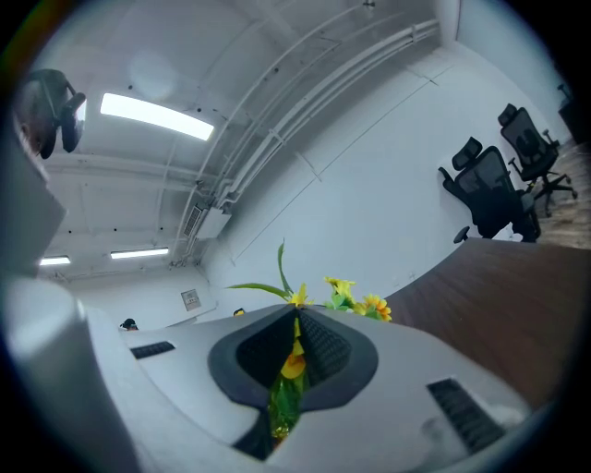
**Question:** Which sits closer to the camera, the surface at [247, 168] or the surface at [248, 246], in this frame?
[A] the surface at [247, 168]
[B] the surface at [248, 246]
**Answer:** [A]

**Question:** Please tell me the depth of the surface at [318, 259] as seen from the camera.
[A] 3.0 meters
[B] 1.9 meters
**Answer:** [B]

**Question:** Which of the surface at [212, 156] and the surface at [399, 149] is at the front, depth-wise?
[A] the surface at [212, 156]
[B] the surface at [399, 149]
**Answer:** [B]

**Question:** How far does the surface at [275, 150] lie from the point of view of this shot?
[A] 1.1 meters
[B] 1.8 meters
[C] 0.6 meters
**Answer:** [B]

**Question:** Estimate the camera's range to the surface at [301, 263].
[A] 0.4 meters
[B] 0.7 meters
[C] 2.1 meters
[D] 1.2 meters
**Answer:** [C]

**Question:** Find the real distance, not the image one, between the surface at [301, 263] and the surface at [399, 149].
[A] 2.0 meters
[B] 3.1 meters
**Answer:** [A]

